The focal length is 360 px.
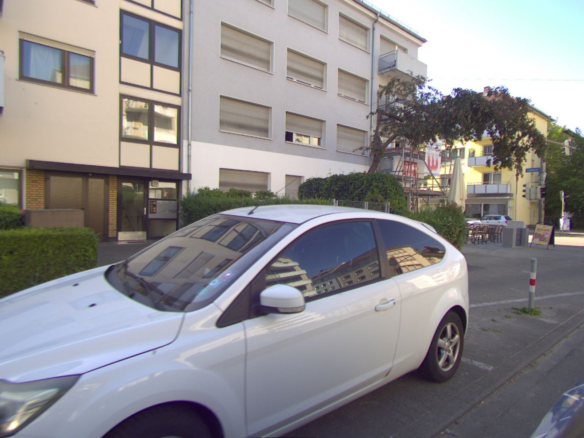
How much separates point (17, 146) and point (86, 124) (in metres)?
1.98

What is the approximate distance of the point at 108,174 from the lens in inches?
466

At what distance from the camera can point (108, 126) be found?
38.7 ft

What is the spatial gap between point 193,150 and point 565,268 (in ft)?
41.0

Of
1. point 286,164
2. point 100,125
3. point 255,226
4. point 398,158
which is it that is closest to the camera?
point 255,226

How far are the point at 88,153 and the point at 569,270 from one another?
14.3m

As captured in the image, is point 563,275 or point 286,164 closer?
point 563,275

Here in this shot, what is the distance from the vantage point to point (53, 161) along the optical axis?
10.1m

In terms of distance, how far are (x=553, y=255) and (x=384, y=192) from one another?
291 inches

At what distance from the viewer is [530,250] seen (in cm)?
1441

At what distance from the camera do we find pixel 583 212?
3733 centimetres

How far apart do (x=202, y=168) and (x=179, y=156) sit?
95 centimetres

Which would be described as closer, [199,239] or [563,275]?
[199,239]

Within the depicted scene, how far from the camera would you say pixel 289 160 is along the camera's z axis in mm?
16755

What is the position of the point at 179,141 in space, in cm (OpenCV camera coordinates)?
(-423, -282, 1350)

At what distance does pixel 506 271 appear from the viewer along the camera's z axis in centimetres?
906

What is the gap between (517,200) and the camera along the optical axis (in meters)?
36.1

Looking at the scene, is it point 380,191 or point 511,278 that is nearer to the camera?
point 511,278

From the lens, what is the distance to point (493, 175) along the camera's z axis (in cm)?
3803

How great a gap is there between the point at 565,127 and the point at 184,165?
49.9 metres

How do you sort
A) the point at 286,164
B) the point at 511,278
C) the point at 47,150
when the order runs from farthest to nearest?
the point at 286,164, the point at 47,150, the point at 511,278

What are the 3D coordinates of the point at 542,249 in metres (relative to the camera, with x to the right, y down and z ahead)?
(10.26, 1.19, 15.09)

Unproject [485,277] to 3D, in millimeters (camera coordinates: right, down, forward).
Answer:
(4299, 1244, 8185)
